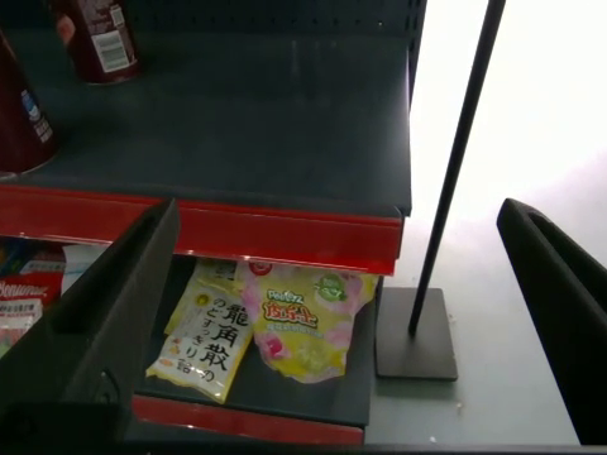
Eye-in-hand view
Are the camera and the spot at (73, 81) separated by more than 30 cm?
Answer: yes
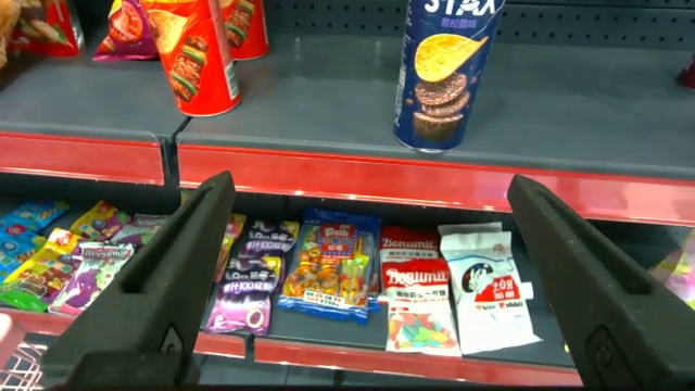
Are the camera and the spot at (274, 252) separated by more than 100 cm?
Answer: no
